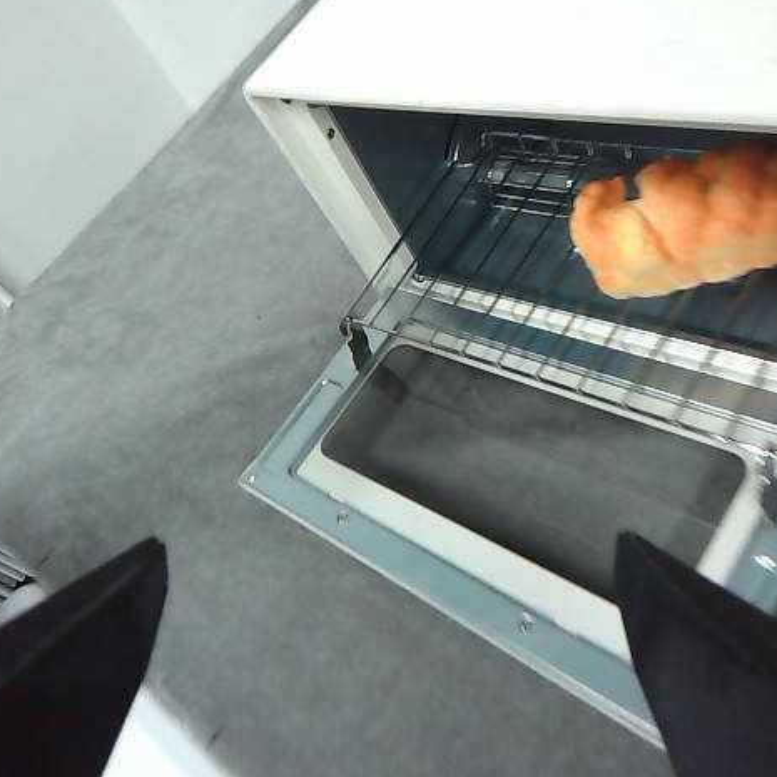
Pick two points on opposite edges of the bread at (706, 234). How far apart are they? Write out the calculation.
True size ≈ 5.4 cm
Edges: (690, 161), (717, 280)
Apparent size = √((717 - 690)² + (280 - 161)²) = 122 px
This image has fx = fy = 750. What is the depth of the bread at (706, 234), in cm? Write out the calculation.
Distance = focal length · true size / apparent size = 750 · 5.4 / 122 = 33.2 cm
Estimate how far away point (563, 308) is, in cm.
41.5
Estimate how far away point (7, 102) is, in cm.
134.5
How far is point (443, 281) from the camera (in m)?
0.477
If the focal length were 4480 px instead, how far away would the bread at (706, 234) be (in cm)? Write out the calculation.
Distance = focal length · true size / apparent size = 4480 · 5.4 / 122 = 198.3 cm
